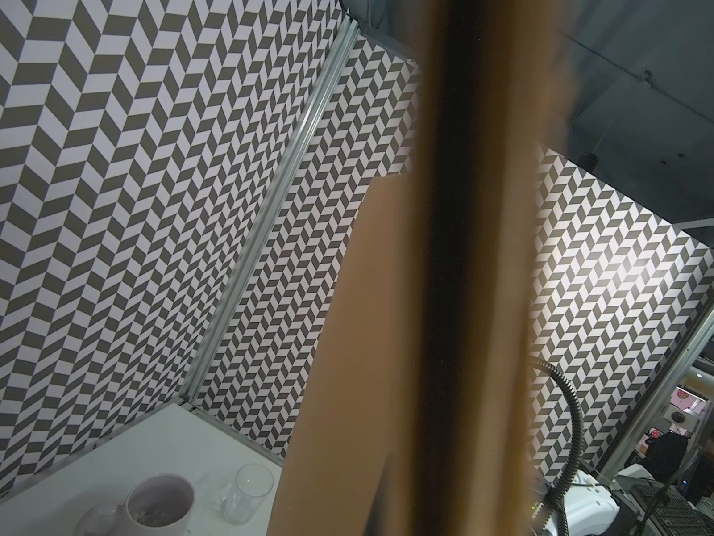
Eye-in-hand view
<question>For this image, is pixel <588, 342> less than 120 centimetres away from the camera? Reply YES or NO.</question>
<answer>YES.</answer>
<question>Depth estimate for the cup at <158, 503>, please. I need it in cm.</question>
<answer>About 51.1 centimetres.</answer>
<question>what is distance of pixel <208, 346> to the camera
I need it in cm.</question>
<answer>About 78.9 centimetres.</answer>
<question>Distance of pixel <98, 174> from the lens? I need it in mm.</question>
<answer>About 412 millimetres.</answer>
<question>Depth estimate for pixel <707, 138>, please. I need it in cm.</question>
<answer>About 201.6 centimetres.</answer>
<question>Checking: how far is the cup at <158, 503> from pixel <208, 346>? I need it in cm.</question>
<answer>About 33.1 centimetres.</answer>
